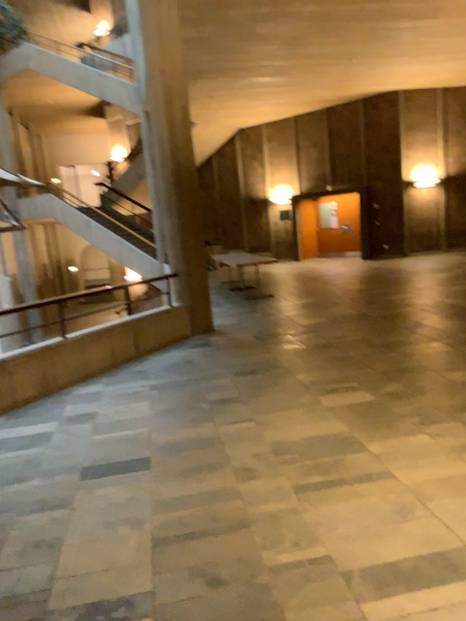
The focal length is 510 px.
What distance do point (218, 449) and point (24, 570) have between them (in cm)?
143

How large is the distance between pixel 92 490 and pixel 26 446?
101 cm

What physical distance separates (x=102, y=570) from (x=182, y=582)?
41 cm

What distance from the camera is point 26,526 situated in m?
2.79

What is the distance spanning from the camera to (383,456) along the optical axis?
319 centimetres

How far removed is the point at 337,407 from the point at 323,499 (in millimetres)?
1314

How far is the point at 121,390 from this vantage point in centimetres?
499

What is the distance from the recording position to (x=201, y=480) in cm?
310

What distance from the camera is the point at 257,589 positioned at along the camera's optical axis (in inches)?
84.7

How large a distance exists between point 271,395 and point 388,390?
0.97 meters

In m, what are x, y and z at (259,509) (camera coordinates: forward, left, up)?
(2.73, -0.14, -1.07)

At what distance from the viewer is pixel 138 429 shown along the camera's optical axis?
399cm

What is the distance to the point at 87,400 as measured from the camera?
4816 millimetres

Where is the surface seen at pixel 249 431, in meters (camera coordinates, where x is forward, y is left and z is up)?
(3.73, -0.12, -0.90)

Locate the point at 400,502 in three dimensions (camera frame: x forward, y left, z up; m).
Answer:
(2.69, -0.87, -1.01)

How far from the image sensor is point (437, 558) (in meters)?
2.25

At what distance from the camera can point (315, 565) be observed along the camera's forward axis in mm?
2268
